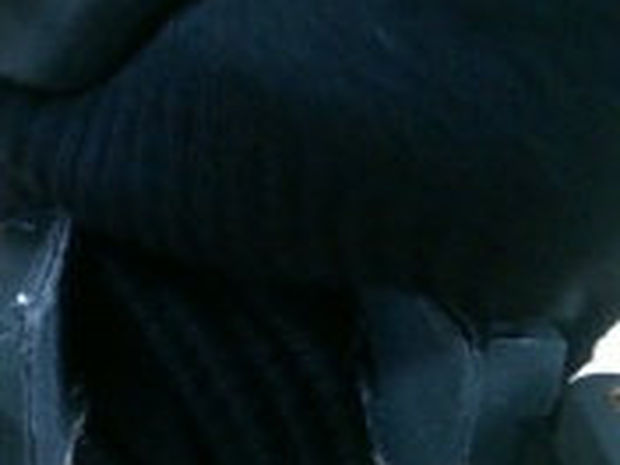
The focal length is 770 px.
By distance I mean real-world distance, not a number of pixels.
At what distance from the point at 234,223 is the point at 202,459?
2.9 centimetres

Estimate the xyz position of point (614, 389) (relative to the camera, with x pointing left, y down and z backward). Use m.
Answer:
(-0.026, 0.014, -0.073)

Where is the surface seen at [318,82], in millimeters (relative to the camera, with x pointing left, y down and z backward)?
(0, -13, -66)

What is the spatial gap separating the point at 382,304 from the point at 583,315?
0.065 ft

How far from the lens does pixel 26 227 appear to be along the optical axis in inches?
3.33

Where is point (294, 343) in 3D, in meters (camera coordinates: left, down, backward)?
(0.002, 0.013, -0.089)

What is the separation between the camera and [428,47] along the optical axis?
6.4 centimetres

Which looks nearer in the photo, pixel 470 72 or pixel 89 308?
pixel 470 72

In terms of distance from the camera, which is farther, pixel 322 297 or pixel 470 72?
pixel 322 297

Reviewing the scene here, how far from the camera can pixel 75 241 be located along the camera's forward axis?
0.087 meters

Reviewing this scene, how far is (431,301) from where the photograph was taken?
0.259 feet

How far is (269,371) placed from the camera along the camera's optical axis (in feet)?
0.289

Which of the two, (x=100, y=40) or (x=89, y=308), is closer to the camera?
(x=100, y=40)

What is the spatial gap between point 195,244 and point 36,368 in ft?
0.077

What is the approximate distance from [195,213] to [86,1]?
28 millimetres

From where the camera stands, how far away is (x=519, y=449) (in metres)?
0.076

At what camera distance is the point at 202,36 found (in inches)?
2.69

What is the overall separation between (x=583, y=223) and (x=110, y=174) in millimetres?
47

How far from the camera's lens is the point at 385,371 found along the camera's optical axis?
0.292 ft

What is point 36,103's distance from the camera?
0.082 metres

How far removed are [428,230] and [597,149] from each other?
14 millimetres
